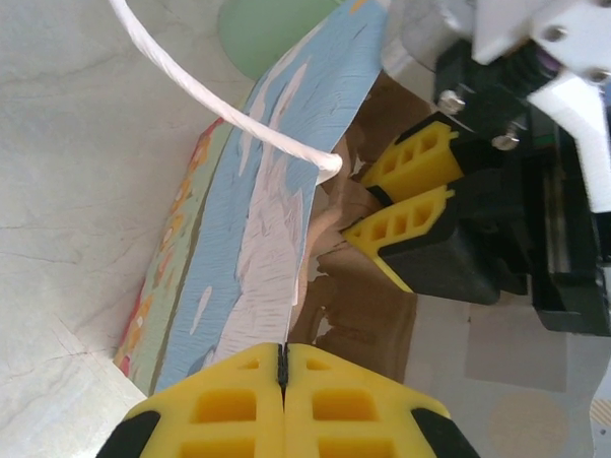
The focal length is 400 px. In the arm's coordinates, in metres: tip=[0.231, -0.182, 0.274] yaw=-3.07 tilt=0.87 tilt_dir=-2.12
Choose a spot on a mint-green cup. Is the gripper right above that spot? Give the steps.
Mint-green cup: pixel (276, 12)
Going straight down, the gripper lands at: (89, 323)
Gap right in the picture ≈ 0.106 m
Gap up in the picture ≈ 0.254 m
Picture right, in the arm's axes = (cos(yaw), sin(yaw)) = (cos(-3.07), sin(-3.07)) = (-0.997, -0.072)
Picture up, in the arm's axes = (-sin(yaw), cos(yaw)) = (0.072, -0.997)
Move = gap right × picture right + gap up × picture up = 0.106 × (-0.997, -0.072) + 0.254 × (0.072, -0.997) = (-0.087, -0.261) m
Goal = tip + move = (0.231, -0.182) + (-0.087, -0.261) = (0.144, -0.443) m
Distance to move = √((-0.087)² + (-0.261)²) = 0.275 m
Lined up (within 0.02 m)? 0.275 ≥ 0.02, so no
